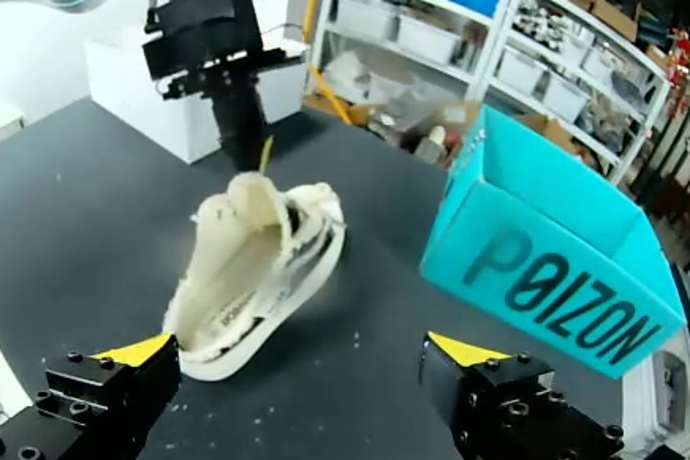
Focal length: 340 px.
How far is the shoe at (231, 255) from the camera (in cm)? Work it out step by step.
True size ≈ 11.5 cm
Opposite edges: (197, 222), (290, 313)
Apparent size = √((290 - 197)² + (313 - 222)²) = 130 px
Depth = focal length · true size / apparent size = 340 · 11.5 / 130 = 30.1 cm
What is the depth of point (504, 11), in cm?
144.0
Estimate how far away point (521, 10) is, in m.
1.389
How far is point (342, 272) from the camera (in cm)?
38.5
